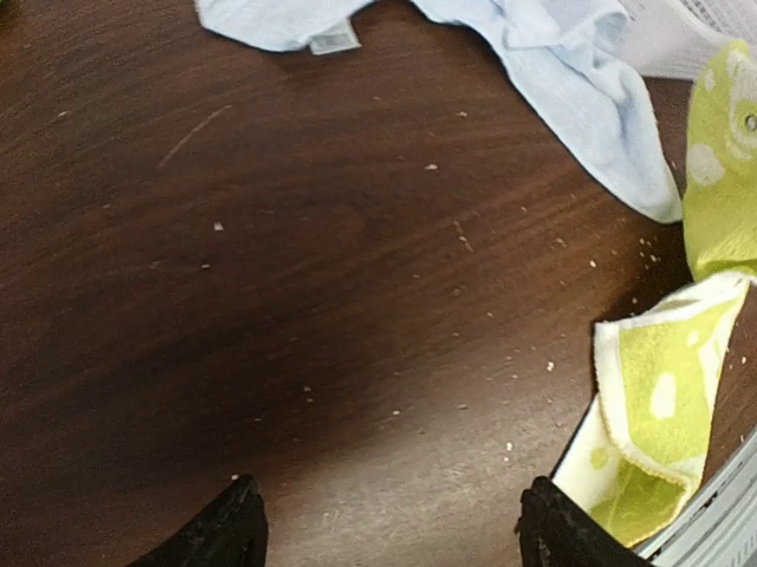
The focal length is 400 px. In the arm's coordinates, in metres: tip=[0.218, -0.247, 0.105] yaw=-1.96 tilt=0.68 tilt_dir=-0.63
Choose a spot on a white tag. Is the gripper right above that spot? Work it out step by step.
White tag: at (340, 38)
Spot straight below the gripper: (355, 447)
Gap right in the picture ≈ -0.020 m
Gap up in the picture ≈ 0.247 m
Picture right, in the arm's axes = (cos(yaw), sin(yaw)) = (cos(-1.96), sin(-1.96)) = (-0.379, -0.925)
Picture up, in the arm's axes = (-sin(yaw), cos(yaw)) = (0.925, -0.379)
Move = gap right × picture right + gap up × picture up = -0.020 × (-0.379, -0.925) + 0.247 × (0.925, -0.379) = (0.236, -0.075) m
Goal = tip + move = (0.218, -0.247) + (0.236, -0.075) = (0.454, -0.322) m
Distance to move = √(0.236² + (-0.075)²) = 0.248 m
Lined up (within 0.02 m)? 0.248 ≥ 0.02, so no
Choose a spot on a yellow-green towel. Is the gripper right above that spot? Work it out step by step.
Yellow-green towel: at (632, 467)
Spot straight below the gripper: (355, 447)
Gap right in the picture ≈ 0.174 m
Gap up in the picture ≈ -0.028 m
Picture right, in the arm's axes = (cos(yaw), sin(yaw)) = (cos(-1.96), sin(-1.96)) = (-0.379, -0.925)
Picture up, in the arm's axes = (-sin(yaw), cos(yaw)) = (0.925, -0.379)
Move = gap right × picture right + gap up × picture up = 0.174 × (-0.379, -0.925) + (-0.028) × (0.925, -0.379) = (-0.092, -0.150) m
Goal = tip + move = (0.218, -0.247) + (-0.092, -0.150) = (0.126, -0.397) m
Distance to move = √((-0.092)² + (-0.150)²) = 0.176 m
Lined up (within 0.02 m)? 0.176 ≥ 0.02, so no
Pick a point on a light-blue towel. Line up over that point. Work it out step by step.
Light-blue towel: at (552, 46)
Spot straight below the gripper: (355, 447)
Gap right in the picture ≈ 0.127 m
Gap up in the picture ≈ 0.256 m
Picture right, in the arm's axes = (cos(yaw), sin(yaw)) = (cos(-1.96), sin(-1.96)) = (-0.379, -0.925)
Picture up, in the arm's axes = (-sin(yaw), cos(yaw)) = (0.925, -0.379)
Move = gap right × picture right + gap up × picture up = 0.127 × (-0.379, -0.925) + 0.256 × (0.925, -0.379) = (0.189, -0.214) m
Goal = tip + move = (0.218, -0.247) + (0.189, -0.214) = (0.407, -0.461) m
Distance to move = √(0.189² + (-0.214)²) = 0.286 m
Lined up before moving (within 0.02 m)? 0.286 ≥ 0.02, so no
